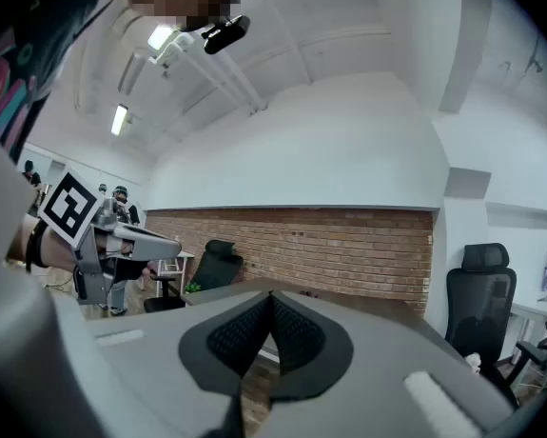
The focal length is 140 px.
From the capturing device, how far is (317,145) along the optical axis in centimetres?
115.8

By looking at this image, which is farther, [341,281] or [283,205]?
[283,205]

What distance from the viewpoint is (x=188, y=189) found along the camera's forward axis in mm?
2042

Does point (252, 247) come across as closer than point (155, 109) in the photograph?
Yes

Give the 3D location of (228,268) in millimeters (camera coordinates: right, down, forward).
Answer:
(-430, 474, 1299)

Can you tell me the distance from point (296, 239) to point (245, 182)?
782 millimetres

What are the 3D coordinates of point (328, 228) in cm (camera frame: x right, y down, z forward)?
(44.7, 7.3, 111.2)

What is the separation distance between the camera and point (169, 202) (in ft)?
7.618

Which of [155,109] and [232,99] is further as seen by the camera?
[155,109]

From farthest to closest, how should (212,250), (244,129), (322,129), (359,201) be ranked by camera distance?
(244,129) > (212,250) > (322,129) > (359,201)

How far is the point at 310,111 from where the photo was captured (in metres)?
1.277

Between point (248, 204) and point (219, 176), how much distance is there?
68.9 centimetres

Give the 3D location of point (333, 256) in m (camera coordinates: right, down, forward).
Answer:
(0.466, 0.291, 1.044)

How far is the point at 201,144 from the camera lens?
2.244m

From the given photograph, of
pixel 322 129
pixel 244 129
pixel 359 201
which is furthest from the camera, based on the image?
pixel 244 129

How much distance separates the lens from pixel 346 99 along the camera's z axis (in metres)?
1.108

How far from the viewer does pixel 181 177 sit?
2.310m

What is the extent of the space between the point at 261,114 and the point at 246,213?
4.379 feet

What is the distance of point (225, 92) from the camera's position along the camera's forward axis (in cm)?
135.4

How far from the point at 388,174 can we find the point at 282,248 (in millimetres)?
1033

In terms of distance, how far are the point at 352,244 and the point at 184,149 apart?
3470 millimetres

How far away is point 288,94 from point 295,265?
2037mm

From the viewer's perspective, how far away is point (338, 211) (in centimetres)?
110.2
